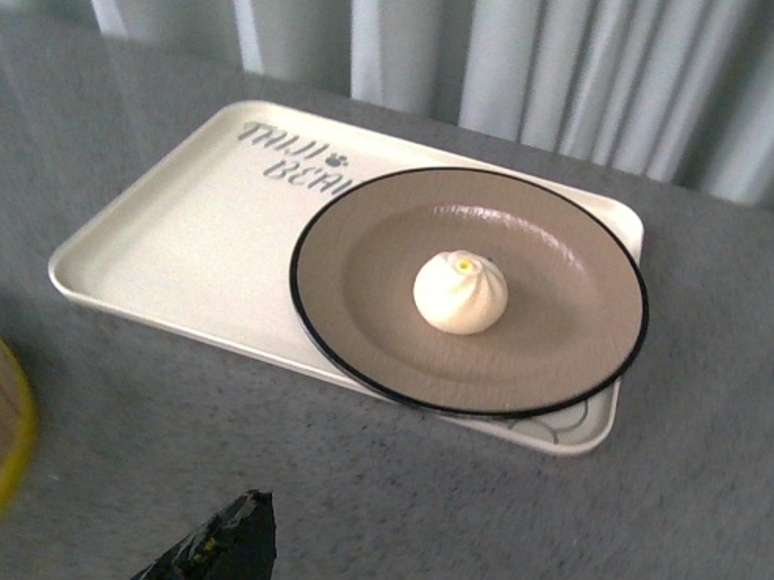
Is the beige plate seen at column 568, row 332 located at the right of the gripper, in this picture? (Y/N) Y
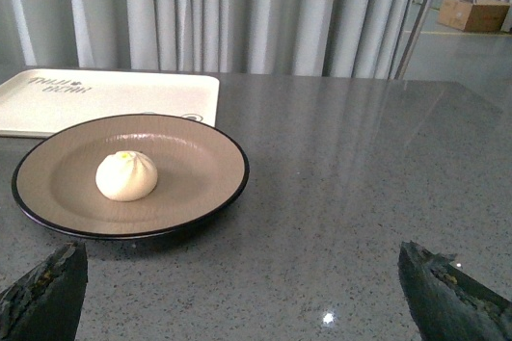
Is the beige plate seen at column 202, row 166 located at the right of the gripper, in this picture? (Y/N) N
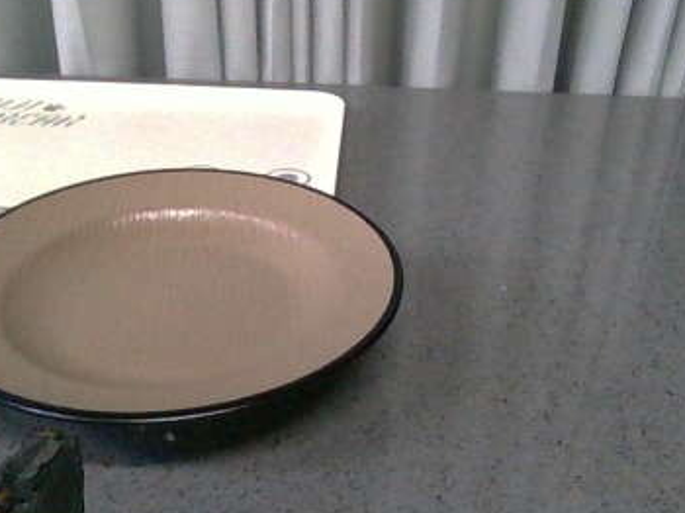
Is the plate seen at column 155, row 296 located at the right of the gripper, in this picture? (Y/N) N
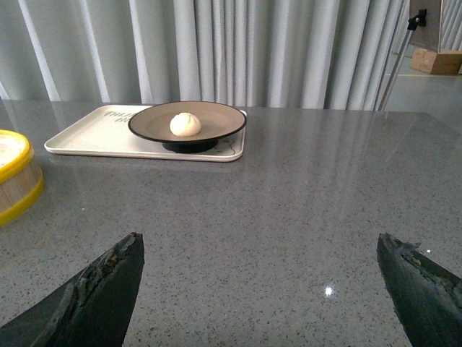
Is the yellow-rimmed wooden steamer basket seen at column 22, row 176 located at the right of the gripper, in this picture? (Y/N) N
